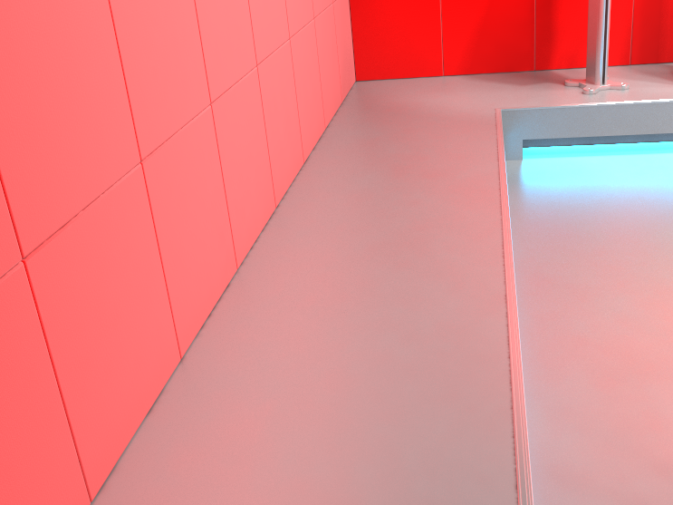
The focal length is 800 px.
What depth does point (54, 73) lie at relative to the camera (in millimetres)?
1392

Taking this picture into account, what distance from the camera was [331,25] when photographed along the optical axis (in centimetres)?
391

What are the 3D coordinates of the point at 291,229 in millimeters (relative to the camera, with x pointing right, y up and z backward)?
(-149, 74, -2641)

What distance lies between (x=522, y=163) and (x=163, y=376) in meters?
2.45

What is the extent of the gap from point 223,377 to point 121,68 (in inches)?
28.2

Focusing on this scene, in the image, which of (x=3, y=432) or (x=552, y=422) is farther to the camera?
(x=552, y=422)

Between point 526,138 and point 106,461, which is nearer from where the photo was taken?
point 106,461

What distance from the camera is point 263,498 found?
1.46 m

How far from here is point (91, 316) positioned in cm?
150

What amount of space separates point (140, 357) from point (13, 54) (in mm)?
700

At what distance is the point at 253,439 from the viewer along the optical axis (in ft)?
5.33

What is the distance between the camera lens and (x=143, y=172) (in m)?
1.75

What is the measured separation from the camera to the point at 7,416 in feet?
4.05

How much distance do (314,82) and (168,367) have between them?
1.96m

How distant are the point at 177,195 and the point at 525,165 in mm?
2253

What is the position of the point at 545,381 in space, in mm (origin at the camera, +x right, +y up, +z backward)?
(561, -345, -2151)

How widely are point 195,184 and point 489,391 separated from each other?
2.95 ft

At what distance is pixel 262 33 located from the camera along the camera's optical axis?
270 centimetres

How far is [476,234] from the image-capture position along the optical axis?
2464 millimetres

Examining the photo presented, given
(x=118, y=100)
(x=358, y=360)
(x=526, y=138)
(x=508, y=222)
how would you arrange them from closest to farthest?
(x=118, y=100)
(x=358, y=360)
(x=508, y=222)
(x=526, y=138)

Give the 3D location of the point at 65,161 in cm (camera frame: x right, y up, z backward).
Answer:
(-48, 16, -142)

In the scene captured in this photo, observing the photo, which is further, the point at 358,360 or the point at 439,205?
the point at 439,205

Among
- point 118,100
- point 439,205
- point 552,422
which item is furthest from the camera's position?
point 439,205
